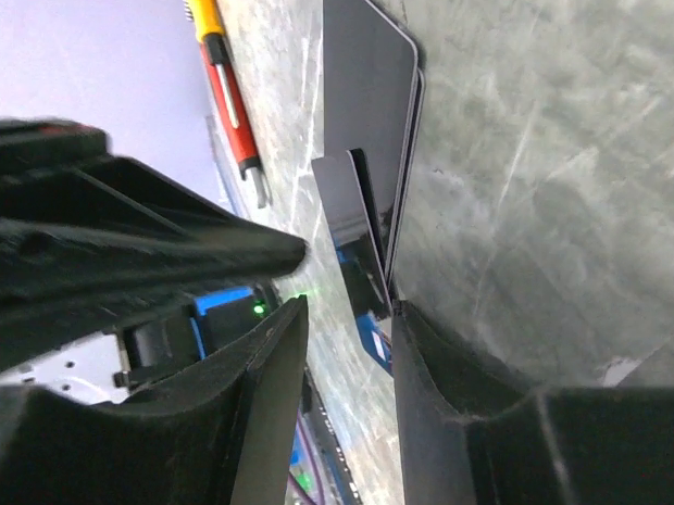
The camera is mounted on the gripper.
point column 581, row 318 depth value (metres) = 0.075
true distance point column 581, row 318 to point column 513, row 177 (metres) = 0.027
depth reading for point column 311, row 305 (metres) = 0.309
sensor-to-point column 239, row 142 distance (metres) = 0.332
point column 529, row 134 observed depth (metres) = 0.075
camera-to-point column 126, row 299 distance (metres) = 0.145
